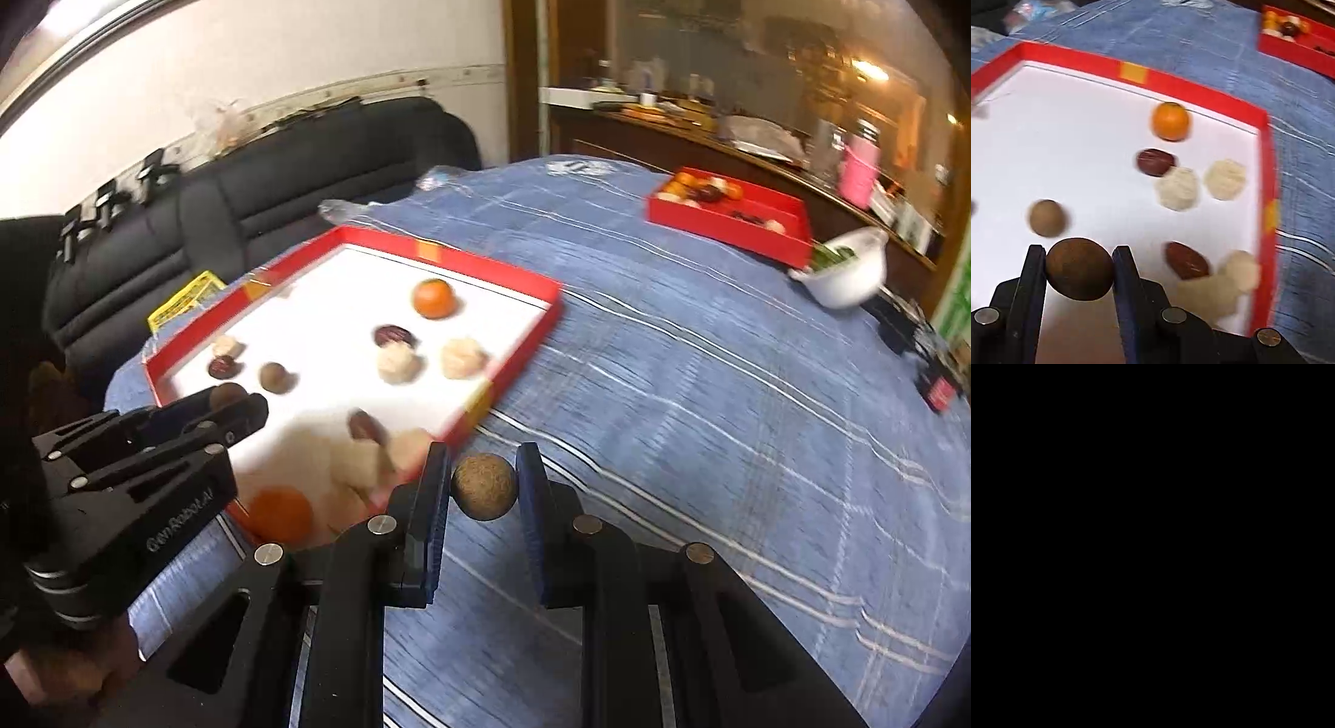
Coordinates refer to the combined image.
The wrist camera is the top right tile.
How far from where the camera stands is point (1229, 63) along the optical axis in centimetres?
41.4

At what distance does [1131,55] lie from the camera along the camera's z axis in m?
0.36

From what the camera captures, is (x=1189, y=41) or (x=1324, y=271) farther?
(x=1189, y=41)

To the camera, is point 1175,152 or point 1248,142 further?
point 1248,142

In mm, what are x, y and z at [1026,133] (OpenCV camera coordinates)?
(-98, -39, 232)

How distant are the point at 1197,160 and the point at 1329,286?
14.6 centimetres

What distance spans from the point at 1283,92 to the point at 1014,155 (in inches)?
12.75

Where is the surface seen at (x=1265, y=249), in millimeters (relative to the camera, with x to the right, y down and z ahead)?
(74, 42, 191)

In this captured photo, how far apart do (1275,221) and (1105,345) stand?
0.13 m

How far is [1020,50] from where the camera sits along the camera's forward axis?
289 mm

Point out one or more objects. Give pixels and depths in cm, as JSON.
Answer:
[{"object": "big red-rimmed white tray", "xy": [1065, 57], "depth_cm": 29.4}, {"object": "round brown longan", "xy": [1079, 269], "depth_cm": 10.5}]

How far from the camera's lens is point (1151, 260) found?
0.599ft

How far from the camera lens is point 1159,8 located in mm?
524

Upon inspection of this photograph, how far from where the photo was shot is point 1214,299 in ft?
0.50

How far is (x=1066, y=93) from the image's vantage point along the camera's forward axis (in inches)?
10.93

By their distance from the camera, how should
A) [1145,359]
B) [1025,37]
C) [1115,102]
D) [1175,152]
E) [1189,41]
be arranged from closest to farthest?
[1145,359]
[1175,152]
[1115,102]
[1025,37]
[1189,41]

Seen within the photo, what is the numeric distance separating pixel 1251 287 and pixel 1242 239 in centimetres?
4.2

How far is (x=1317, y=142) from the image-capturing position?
1.059 ft
